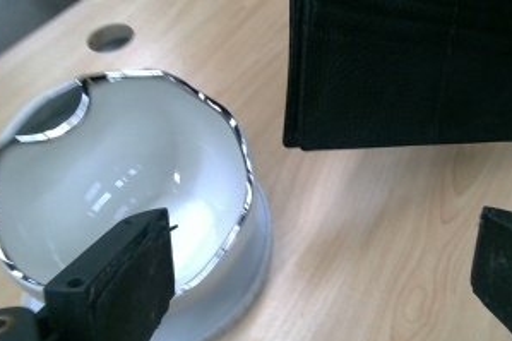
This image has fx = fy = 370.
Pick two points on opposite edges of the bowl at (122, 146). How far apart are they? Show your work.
True size ≈ 12.4 cm
Edges: (21, 286), (244, 140)
Apparent size = √((244 − 21)² + (286 − 140)²) = 267 px
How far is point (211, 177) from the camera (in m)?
0.256
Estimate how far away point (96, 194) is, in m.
0.236
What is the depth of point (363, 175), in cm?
29.0
